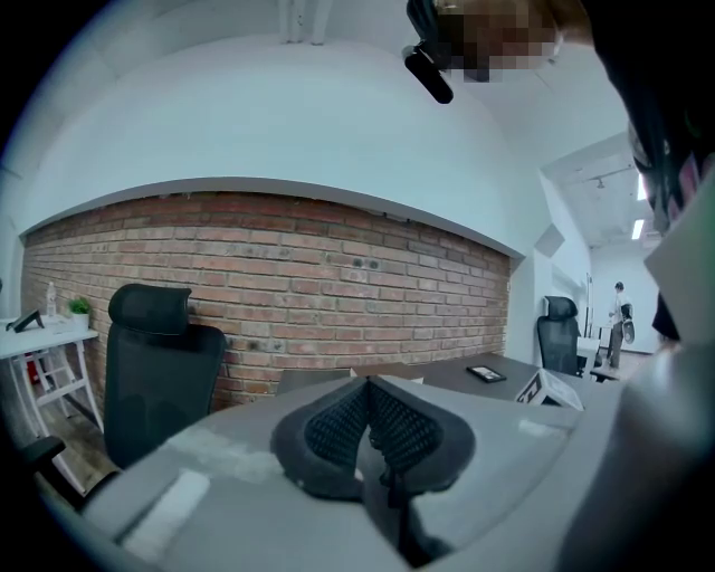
Depth of the spot at pixel <449, 152> from the viewer, in cm?
It's 65.4 cm away.
Depth reading at the brick wall seen at <335, 268>, in cm?
The depth is 63.9 cm.
Which has more distance from the camera: the spot at pixel <491, 359> or the spot at pixel <335, 332>?
The spot at pixel <491, 359> lies farther out.
Is the spot at pixel <255, 308> nearer to the point the photo was taken from than the spot at pixel <447, 344>? Answer yes or no.
yes
